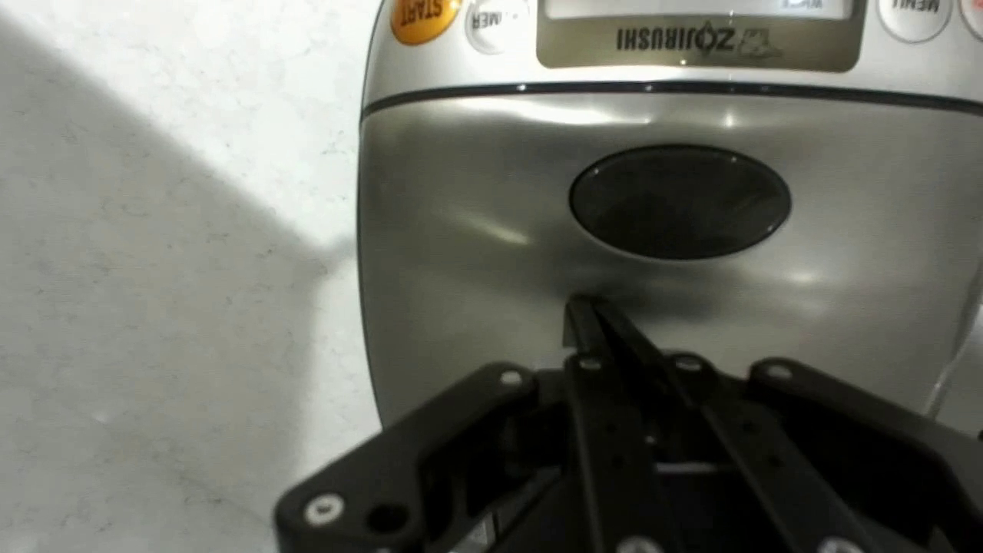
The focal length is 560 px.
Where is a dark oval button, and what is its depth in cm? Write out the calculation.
Pixel: (681, 202)
Edges: (570, 202), (791, 202)
Apparent span = 791 − 570 = 221 px
Real span ≈ 6.2 cm
Depth = focal length × real span / apparent span = 560 × 6.2 / 221 = 15.7 cm
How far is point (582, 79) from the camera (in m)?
0.153
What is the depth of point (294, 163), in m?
0.383
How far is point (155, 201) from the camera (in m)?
0.414
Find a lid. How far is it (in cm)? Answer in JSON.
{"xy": [461, 292], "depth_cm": 19.4}
